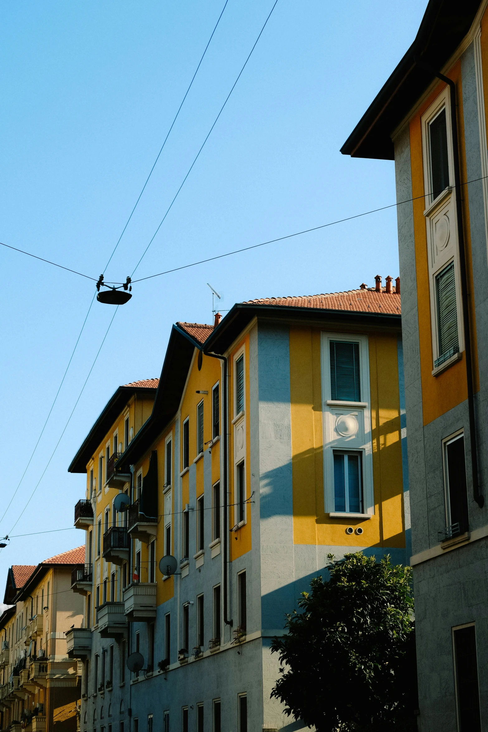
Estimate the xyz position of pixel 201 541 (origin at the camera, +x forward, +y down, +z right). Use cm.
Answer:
(3134, 543, -132)

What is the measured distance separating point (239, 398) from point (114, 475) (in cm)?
1654

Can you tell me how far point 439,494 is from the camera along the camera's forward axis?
16.5 metres

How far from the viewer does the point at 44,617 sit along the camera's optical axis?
63.6 metres

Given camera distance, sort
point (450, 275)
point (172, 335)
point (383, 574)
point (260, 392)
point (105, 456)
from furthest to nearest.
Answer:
point (105, 456), point (172, 335), point (260, 392), point (383, 574), point (450, 275)

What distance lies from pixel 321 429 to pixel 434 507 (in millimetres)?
9806

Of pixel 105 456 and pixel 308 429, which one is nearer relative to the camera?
pixel 308 429

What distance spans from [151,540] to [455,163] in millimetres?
24923

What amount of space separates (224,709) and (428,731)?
11385 mm

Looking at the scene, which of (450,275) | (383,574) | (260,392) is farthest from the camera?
(260,392)

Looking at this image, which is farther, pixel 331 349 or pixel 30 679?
pixel 30 679

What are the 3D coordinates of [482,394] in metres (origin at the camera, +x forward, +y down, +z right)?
(15.24, 0.43, 3.60)

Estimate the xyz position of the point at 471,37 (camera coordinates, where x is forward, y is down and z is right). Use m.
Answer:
(16.58, -5.38, 3.73)

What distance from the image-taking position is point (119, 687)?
42.1 meters

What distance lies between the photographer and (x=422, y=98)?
731 inches

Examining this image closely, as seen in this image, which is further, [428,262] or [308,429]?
[308,429]

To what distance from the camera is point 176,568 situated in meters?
33.7

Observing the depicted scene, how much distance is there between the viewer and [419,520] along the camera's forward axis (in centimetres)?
1716

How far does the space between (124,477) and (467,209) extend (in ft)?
96.8

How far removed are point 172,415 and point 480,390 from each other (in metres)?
21.9

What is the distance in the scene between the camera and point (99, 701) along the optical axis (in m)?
47.1

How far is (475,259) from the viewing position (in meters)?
15.9

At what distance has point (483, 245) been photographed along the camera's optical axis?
51.4ft
